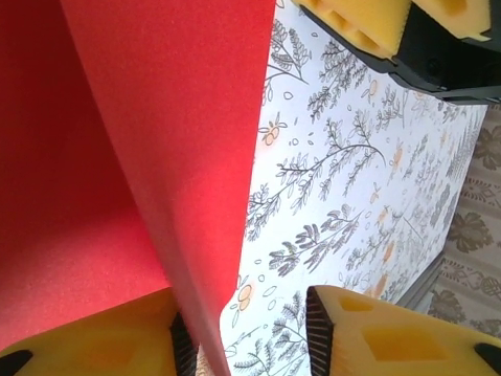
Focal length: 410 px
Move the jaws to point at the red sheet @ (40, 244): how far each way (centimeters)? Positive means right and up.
(-5, 1)

